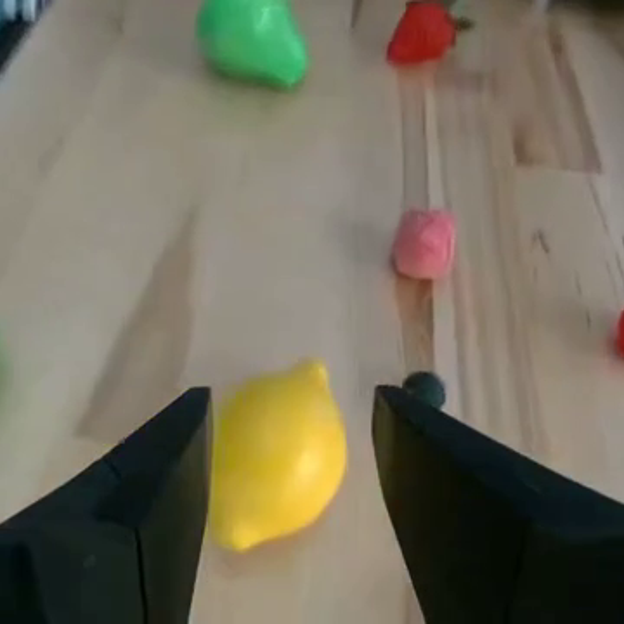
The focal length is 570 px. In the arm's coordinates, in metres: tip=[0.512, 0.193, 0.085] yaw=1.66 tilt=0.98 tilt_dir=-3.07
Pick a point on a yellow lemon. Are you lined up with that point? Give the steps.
Yellow lemon: pixel (279, 441)
Where the gripper would land if lowered straight down: (282, 499)
Error right in the image ≈ -0.001 m
Error up in the image ≈ 0.015 m
Image right, in the arm's axes = (cos(yaw), sin(yaw)) = (cos(1.66), sin(1.66)) = (-0.089, 0.996)
Image up, in the arm's axes = (-sin(yaw), cos(yaw)) = (-0.996, -0.089)
Move = error right × image right + error up × image up = -0.001 × (-0.089, 0.996) + 0.015 × (-0.996, -0.089) = (-0.015, -0.002) m
Target = tip + move = (0.512, 0.193) + (-0.015, -0.002) = (0.497, 0.191) m
Length of the move = √((-0.015)² + (-0.002)²) = 0.015 m
Lined up (within 0.02 m)? 0.015 < 0.02, so yes
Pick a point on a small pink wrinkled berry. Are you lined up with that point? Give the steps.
Small pink wrinkled berry: pixel (427, 227)
Where the gripper would land if lowered straight down: (282, 499)
Error right in the image ≈ 0.061 m
Error up in the image ≈ 0.110 m
Image right, in the arm's axes = (cos(yaw), sin(yaw)) = (cos(1.66), sin(1.66)) = (-0.089, 0.996)
Image up, in the arm's axes = (-sin(yaw), cos(yaw)) = (-0.996, -0.089)
Move = error right × image right + error up × image up = 0.061 × (-0.089, 0.996) + 0.110 × (-0.996, -0.089) = (-0.115, 0.051) m
Target = tip + move = (0.512, 0.193) + (-0.115, 0.051) = (0.397, 0.244) m
Length of the move = √((-0.115)² + 0.051²) = 0.126 m
Lined up (within 0.02 m)? 0.126 ≥ 0.02, so no
